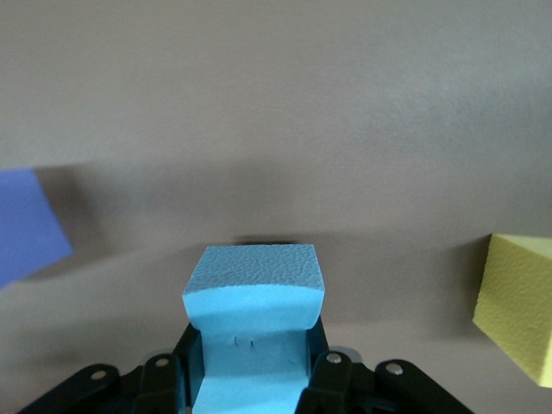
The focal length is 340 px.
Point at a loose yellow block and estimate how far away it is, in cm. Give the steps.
Pixel: (517, 303)
Edges: (512, 235), (512, 360)
Apparent size = 360 − 235 = 125 px
Physical size ≈ 6.8 cm
Distance from the camera = focal length × physical size ÷ apparent size = 340 × 6.8 ÷ 125 = 18.5 cm
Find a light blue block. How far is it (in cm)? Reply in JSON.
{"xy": [254, 277], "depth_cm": 13.9}
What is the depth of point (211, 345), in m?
0.135
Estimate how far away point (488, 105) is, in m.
0.190
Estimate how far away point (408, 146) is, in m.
0.196
